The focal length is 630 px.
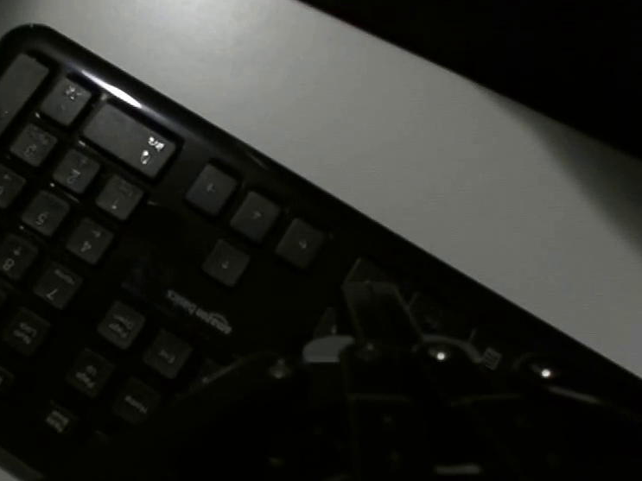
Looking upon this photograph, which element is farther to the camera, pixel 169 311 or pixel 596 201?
pixel 596 201

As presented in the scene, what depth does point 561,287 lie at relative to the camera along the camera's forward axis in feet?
0.818

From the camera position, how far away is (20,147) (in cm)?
22.2

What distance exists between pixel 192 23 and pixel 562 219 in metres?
0.163

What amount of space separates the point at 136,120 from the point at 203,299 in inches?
2.83

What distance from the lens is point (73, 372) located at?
0.206 metres

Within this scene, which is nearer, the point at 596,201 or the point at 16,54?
the point at 16,54

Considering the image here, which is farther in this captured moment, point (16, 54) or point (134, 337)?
point (16, 54)

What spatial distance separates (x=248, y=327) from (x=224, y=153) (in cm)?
6.6

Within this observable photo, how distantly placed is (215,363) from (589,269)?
0.145 meters

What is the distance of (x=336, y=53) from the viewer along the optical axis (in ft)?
0.844

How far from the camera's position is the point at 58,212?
0.218 meters

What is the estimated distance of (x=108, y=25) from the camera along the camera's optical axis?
0.816ft

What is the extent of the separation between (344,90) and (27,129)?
4.79 inches

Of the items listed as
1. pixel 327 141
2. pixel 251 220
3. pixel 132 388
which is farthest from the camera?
pixel 327 141

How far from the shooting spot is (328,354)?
13.0cm

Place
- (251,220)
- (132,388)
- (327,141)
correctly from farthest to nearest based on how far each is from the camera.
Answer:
(327,141)
(251,220)
(132,388)

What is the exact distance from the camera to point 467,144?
0.256 m

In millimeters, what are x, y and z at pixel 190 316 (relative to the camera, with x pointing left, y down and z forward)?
(46, 27, 218)

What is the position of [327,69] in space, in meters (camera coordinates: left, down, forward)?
(-0.002, -0.068, 0.255)

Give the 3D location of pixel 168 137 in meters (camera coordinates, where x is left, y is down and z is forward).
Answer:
(0.057, -0.038, 0.232)

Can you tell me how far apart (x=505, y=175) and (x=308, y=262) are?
0.086 meters

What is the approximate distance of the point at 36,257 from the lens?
0.213 metres
